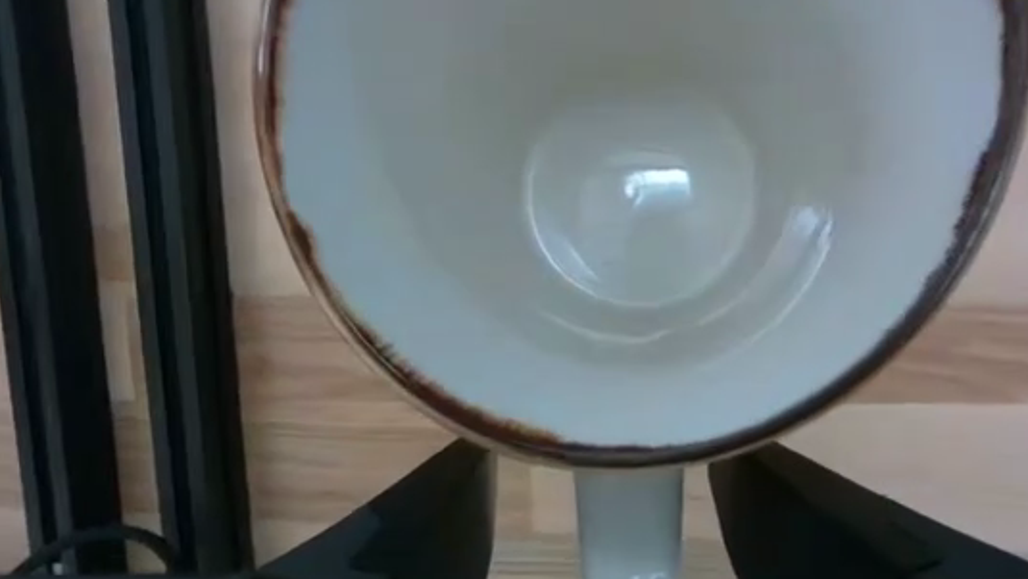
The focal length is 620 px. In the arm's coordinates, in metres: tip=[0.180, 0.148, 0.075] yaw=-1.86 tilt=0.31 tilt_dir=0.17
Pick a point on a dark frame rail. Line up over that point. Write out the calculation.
Dark frame rail: at (54, 279)
Going straight down, the gripper lands at: (614, 384)
Error right in the picture ≈ -0.184 m
Error up in the picture ≈ 0.035 m
Picture right, in the arm's axes = (cos(yaw), sin(yaw)) = (cos(-1.86), sin(-1.86)) = (-0.285, -0.958)
Picture up, in the arm's axes = (-sin(yaw), cos(yaw)) = (0.958, -0.285)
Move = error right * picture right + error up * picture up = -0.184 * (-0.285, -0.958) + 0.035 * (0.958, -0.285) = (0.086, 0.166) m
Target = tip + move = (0.180, 0.148) + (0.086, 0.166) = (0.266, 0.314) m
Length of the move = sqrt(0.086^2 + 0.166^2) = 0.187 m
Lined up before moving (within 0.02 m)? 0.187 >= 0.02, so no
